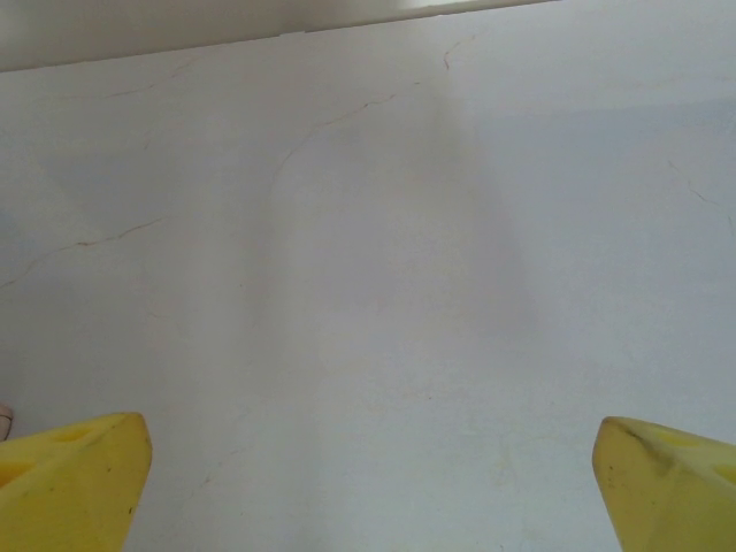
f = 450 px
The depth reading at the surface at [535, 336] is 18.5 centimetres.
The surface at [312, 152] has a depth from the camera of 28.3 centimetres.
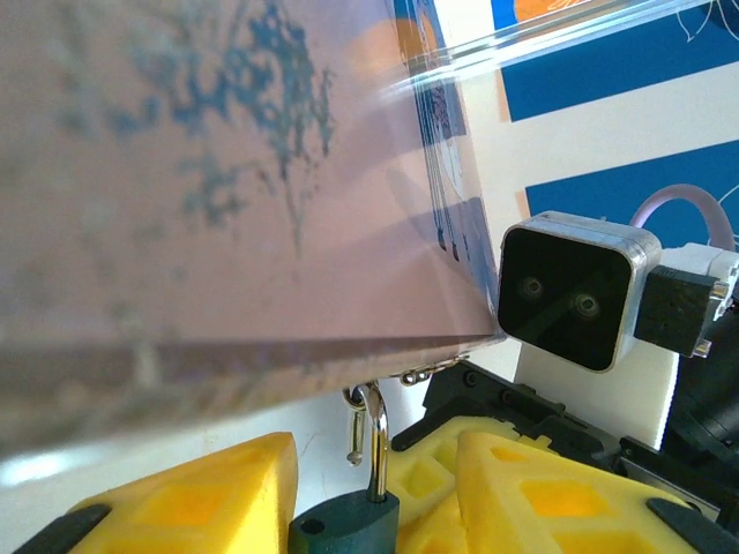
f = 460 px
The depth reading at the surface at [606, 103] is 68.0 centimetres.
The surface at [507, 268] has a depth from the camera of 15.7 centimetres.
